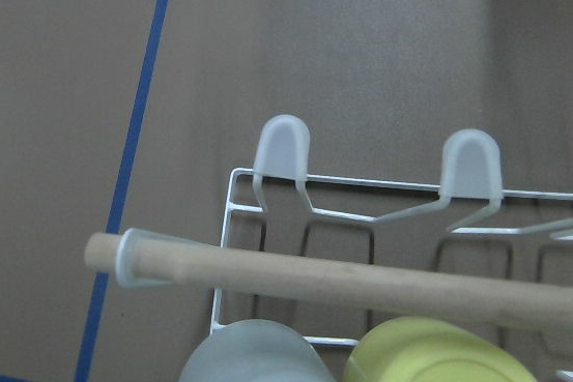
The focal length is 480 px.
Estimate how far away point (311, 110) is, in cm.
35.1
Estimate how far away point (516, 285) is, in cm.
14.4
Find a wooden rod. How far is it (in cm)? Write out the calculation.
Position in the image: (509, 303)
Edges: (355, 306), (360, 264)
Apparent size = √((360 - 355)² + (306 - 264)²) = 42 px
Actual size ≈ 1.3 cm
Distance from the camera = focal length · actual size / apparent size = 480 · 1.3 / 42 = 14.9 cm
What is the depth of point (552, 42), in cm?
33.7
